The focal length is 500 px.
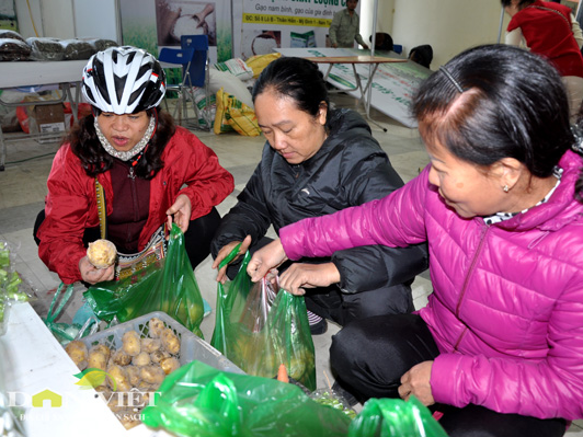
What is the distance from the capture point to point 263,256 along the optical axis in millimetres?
1566

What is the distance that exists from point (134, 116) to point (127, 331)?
79 cm

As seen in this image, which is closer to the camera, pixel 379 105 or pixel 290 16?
pixel 379 105

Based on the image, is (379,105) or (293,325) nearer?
(293,325)

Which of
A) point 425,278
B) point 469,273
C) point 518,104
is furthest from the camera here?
point 425,278

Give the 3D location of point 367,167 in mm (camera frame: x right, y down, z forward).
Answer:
(252, -170, 1648)

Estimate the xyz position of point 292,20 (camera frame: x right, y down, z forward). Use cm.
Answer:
(1, -381, 960)

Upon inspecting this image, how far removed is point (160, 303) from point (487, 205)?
1.12 metres

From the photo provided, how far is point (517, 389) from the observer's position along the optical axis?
1.01 m

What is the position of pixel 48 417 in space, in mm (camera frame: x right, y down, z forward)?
(-365, 300, 759)

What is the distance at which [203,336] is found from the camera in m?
1.96

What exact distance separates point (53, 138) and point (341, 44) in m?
6.11

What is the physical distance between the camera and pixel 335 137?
5.55ft

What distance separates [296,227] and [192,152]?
718 millimetres

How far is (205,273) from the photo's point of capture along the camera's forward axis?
267 cm

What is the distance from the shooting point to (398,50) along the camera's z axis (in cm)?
1222

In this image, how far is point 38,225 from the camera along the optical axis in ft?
6.57

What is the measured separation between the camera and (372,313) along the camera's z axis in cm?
164

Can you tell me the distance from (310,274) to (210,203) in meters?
0.75

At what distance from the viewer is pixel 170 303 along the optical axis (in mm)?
1664

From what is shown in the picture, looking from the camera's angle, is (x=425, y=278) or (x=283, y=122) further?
(x=425, y=278)

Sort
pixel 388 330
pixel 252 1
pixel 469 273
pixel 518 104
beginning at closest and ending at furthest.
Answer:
pixel 518 104
pixel 469 273
pixel 388 330
pixel 252 1

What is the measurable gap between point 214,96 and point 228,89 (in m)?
0.38
